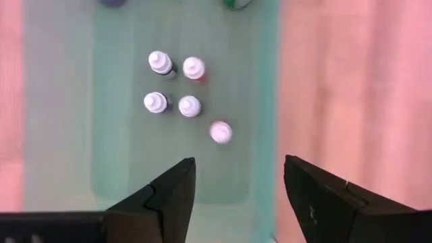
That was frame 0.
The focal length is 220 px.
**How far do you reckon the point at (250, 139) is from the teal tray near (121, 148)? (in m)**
0.132 metres

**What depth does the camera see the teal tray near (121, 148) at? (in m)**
0.224 metres

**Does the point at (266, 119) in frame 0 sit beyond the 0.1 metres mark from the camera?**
yep

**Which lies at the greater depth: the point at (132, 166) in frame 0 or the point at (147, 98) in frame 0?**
the point at (132, 166) in frame 0

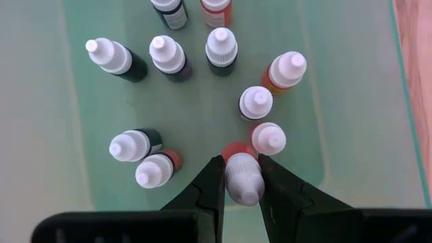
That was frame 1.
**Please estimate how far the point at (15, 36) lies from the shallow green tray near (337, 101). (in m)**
0.239 metres

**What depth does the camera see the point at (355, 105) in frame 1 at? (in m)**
0.150 metres

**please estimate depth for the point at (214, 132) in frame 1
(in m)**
0.154 metres

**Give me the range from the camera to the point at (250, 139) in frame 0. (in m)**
0.221 metres

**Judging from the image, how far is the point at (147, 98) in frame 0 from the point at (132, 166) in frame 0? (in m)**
0.084 metres

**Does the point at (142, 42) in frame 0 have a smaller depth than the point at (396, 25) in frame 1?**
nope

